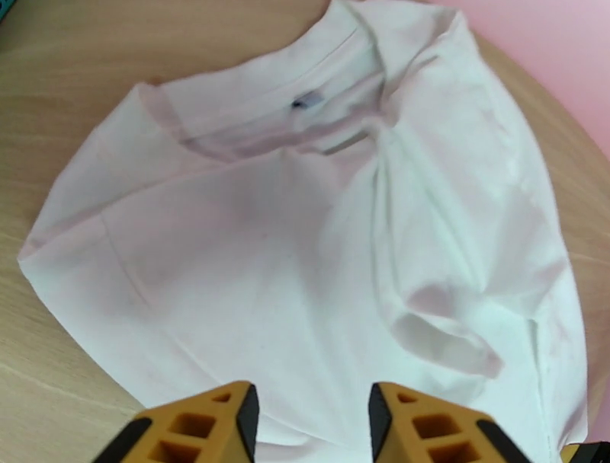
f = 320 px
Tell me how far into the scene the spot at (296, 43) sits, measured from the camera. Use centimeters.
I'd estimate 17 cm.
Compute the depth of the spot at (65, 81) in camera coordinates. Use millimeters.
Its depth is about 120 mm.
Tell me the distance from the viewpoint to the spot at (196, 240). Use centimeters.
Around 14 cm.
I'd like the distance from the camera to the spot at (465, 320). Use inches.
It's roughly 8 in from the lens.
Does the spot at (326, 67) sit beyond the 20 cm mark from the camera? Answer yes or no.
No.
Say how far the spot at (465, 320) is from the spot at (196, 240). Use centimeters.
That's roughly 17 cm.
